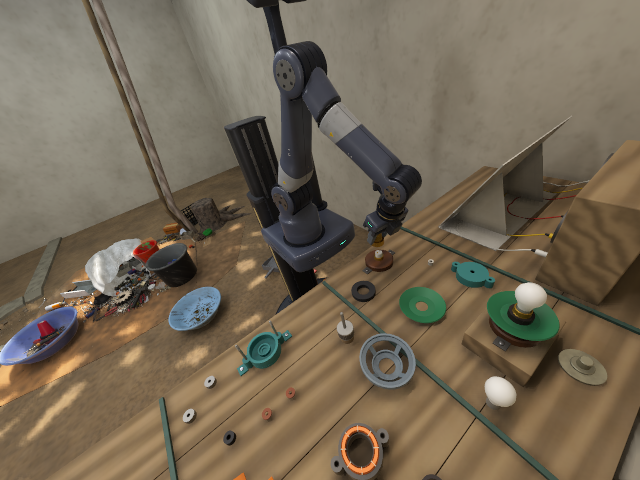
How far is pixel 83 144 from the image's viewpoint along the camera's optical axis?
10.792 ft

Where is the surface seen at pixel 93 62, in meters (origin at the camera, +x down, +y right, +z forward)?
(-2.216, -2.828, 3.058)

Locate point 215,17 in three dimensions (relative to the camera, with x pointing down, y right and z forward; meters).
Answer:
(-2.293, -1.077, 2.524)

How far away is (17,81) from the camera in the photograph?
2781 mm

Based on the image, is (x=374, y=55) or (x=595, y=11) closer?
(x=595, y=11)

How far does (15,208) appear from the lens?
315.5cm

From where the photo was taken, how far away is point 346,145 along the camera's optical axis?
538 millimetres

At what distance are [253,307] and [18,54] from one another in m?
3.933

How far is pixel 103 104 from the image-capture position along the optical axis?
325.3cm

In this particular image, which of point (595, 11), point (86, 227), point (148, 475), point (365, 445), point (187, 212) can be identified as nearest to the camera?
point (365, 445)

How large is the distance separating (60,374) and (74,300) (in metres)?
0.895

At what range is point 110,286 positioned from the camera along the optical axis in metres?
2.337

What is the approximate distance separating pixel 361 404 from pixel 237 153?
83.4 cm

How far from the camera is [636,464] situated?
1.180 ft

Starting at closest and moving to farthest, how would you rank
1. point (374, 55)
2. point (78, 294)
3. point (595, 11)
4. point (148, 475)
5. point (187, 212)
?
1. point (148, 475)
2. point (595, 11)
3. point (374, 55)
4. point (78, 294)
5. point (187, 212)

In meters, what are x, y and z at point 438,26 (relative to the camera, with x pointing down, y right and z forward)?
(-0.916, 0.508, 1.051)

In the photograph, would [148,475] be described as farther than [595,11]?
No

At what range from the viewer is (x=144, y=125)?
2.176 metres

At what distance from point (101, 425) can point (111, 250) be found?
1.688 m

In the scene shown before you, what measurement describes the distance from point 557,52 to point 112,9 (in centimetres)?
452.0

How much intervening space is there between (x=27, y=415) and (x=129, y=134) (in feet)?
11.240

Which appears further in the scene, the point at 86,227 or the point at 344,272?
the point at 86,227

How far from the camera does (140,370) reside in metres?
1.583
